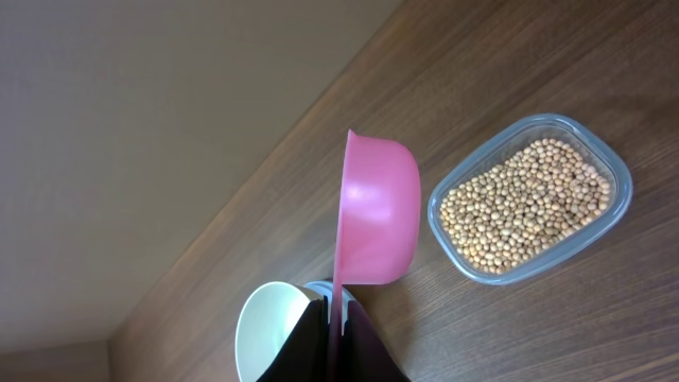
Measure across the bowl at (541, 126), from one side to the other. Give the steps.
Real size ≈ 12.3 cm
Edges: (488, 140), (569, 257)
Size in the image = √((569 − 488)² + (257 − 140)²) = 142 px
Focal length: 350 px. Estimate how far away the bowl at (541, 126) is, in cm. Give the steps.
Distance = focal length × real size / size in the image = 350 × 12.3 / 142 = 30.3 cm
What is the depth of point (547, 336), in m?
0.34
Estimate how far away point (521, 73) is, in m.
0.39
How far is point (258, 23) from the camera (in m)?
0.45
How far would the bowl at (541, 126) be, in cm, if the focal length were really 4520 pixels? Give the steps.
Distance = focal length × real size / size in the image = 4520 × 12.3 / 142 = 391.5 cm
